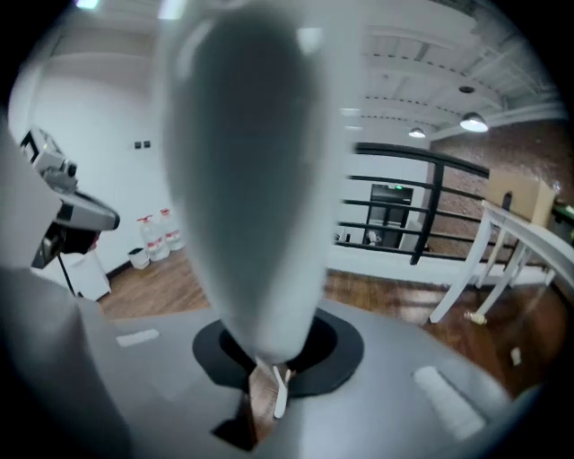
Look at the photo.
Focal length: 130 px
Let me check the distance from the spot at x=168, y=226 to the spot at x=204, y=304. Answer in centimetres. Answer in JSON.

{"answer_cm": 120.7}

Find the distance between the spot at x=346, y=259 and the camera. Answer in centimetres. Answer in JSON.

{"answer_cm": 104.5}

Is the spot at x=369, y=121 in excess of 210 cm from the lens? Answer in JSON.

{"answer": true}

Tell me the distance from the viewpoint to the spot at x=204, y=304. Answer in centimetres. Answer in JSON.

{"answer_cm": 79.8}

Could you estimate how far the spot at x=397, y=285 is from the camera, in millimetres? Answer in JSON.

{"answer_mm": 818}

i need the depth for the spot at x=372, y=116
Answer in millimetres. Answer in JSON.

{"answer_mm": 3778}

